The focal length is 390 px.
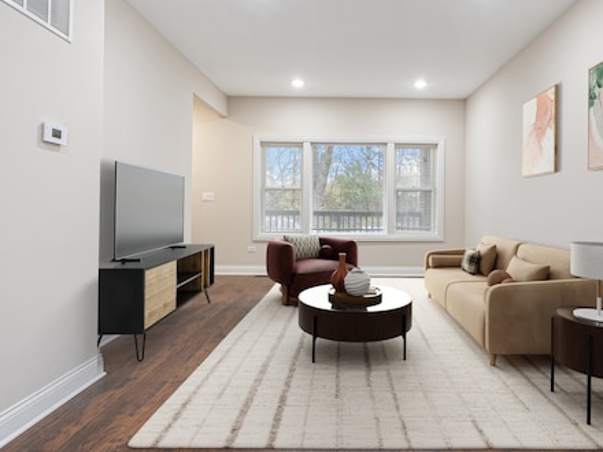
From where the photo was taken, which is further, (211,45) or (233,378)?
(211,45)

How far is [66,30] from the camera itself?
2488mm

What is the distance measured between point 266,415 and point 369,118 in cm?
513

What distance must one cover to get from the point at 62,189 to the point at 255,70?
338 centimetres

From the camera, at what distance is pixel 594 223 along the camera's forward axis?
113 inches

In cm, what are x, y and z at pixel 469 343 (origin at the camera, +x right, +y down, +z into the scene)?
(144, 99, 321)

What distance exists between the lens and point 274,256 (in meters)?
4.61

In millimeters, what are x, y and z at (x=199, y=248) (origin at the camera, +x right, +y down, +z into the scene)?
(-1049, 227, 4331)

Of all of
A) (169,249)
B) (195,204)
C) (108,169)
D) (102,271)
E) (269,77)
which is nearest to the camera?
(102,271)

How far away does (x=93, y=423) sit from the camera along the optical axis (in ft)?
7.50

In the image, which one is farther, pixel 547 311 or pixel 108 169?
pixel 108 169

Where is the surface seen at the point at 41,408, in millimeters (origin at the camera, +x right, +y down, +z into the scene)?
(-1388, 987, 2388)

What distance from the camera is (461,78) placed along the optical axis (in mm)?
5142

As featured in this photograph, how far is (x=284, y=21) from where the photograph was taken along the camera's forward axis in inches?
149

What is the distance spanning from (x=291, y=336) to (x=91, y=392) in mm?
1497

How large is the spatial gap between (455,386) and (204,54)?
4414 mm

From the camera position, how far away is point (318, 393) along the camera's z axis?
2460mm

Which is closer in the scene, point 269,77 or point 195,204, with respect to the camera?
point 269,77

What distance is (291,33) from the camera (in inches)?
159

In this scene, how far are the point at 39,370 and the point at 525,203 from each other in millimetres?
4408

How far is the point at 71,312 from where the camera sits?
2644mm

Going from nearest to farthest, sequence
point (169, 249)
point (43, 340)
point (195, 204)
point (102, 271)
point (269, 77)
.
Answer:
point (43, 340) → point (102, 271) → point (169, 249) → point (269, 77) → point (195, 204)

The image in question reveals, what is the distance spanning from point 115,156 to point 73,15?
1229mm
